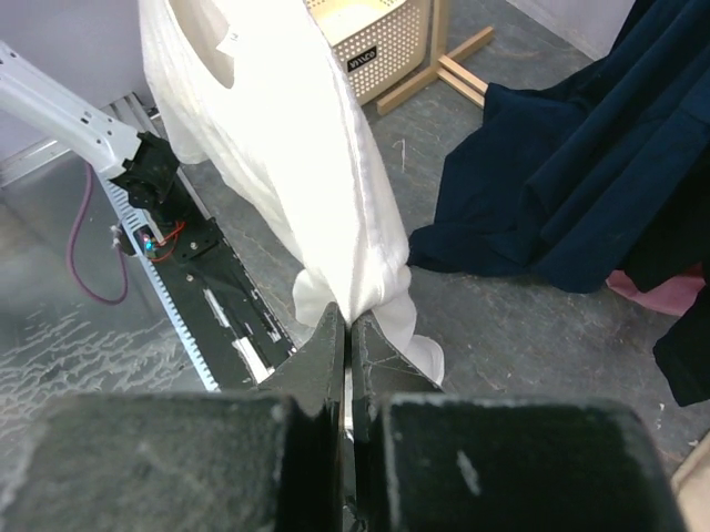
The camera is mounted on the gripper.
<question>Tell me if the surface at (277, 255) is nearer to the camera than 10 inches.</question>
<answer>no</answer>
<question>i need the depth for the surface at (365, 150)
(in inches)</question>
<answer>approx. 6.6 inches</answer>
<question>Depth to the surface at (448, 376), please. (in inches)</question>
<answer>approx. 21.8 inches</answer>
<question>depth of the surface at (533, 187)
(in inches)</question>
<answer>approx. 18.4 inches</answer>
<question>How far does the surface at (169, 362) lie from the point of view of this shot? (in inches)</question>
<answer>approx. 23.5 inches</answer>
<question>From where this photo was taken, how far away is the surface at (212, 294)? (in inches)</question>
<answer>approx. 24.9 inches</answer>
